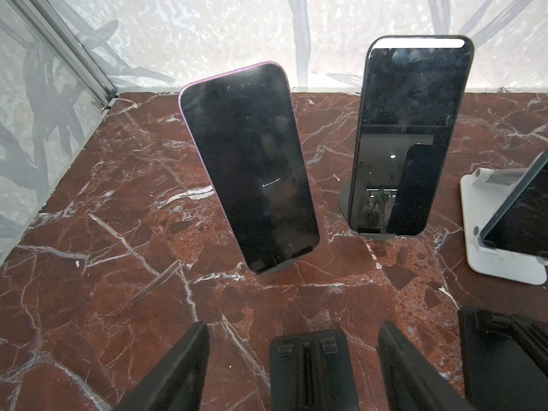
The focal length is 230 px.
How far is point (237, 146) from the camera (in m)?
0.16
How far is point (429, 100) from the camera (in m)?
0.17
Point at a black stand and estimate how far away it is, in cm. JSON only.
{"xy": [313, 383], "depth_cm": 14.9}
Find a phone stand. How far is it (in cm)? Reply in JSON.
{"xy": [486, 186], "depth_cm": 25.6}
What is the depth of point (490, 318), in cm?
19.0
